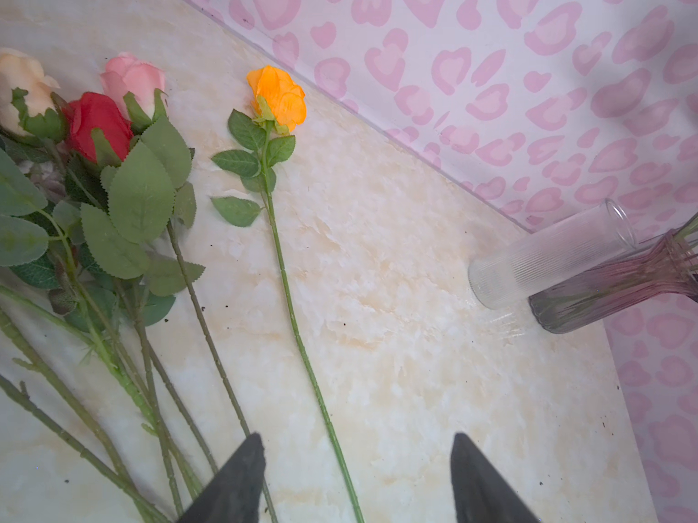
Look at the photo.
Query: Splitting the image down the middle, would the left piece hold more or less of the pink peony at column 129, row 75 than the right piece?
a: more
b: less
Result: a: more
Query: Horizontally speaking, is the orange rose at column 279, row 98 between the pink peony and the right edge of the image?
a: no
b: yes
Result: b: yes
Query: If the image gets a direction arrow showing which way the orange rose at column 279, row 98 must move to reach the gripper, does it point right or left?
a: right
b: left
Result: a: right
